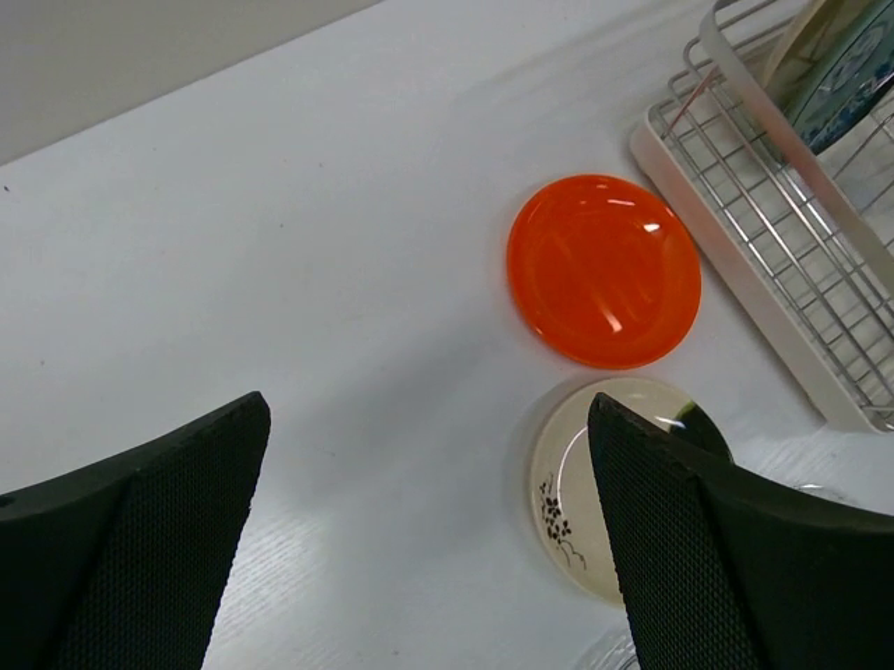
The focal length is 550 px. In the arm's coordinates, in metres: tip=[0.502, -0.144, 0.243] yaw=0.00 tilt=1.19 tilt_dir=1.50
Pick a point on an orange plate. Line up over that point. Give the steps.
Orange plate: pixel (604, 258)
Going straight down, the gripper lands at: (383, 465)
Error right in the picture ≈ 0.159 m
Error up in the picture ≈ 0.153 m
Picture right, in the arm's axes = (cos(yaw), sin(yaw)) = (cos(0.00), sin(0.00)) = (1.000, 0.000)
Picture up, in the arm's axes = (-sin(yaw), cos(yaw)) = (0.000, 1.000)
Move = error right · picture right + error up · picture up = 0.159 · (1.000, 0.000) + 0.153 · (0.000, 1.000) = (0.159, 0.153) m
Target = tip + move = (0.502, -0.144) + (0.159, 0.153) = (0.661, 0.009) m
Distance to move = √(0.159² + 0.153²) = 0.221 m
Lined up to begin with (within 0.02 m)? 0.221 ≥ 0.02, so no
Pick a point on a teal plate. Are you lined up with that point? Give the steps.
Teal plate: pixel (852, 77)
Going straight down, the gripper lands at: (383, 465)
Error right in the picture ≈ 0.292 m
Error up in the picture ≈ 0.245 m
Picture right, in the arm's axes = (cos(yaw), sin(yaw)) = (cos(0.00), sin(0.00)) = (1.000, 0.000)
Picture up, in the arm's axes = (-sin(yaw), cos(yaw)) = (0.000, 1.000)
Move = error right · picture right + error up · picture up = 0.292 · (1.000, 0.000) + 0.245 · (0.000, 1.000) = (0.292, 0.245) m
Target = tip + move = (0.502, -0.144) + (0.292, 0.245) = (0.794, 0.101) m
Distance to move = √(0.292² + 0.245²) = 0.381 m
Lined up (within 0.02 m)? 0.381 ≥ 0.02, so no
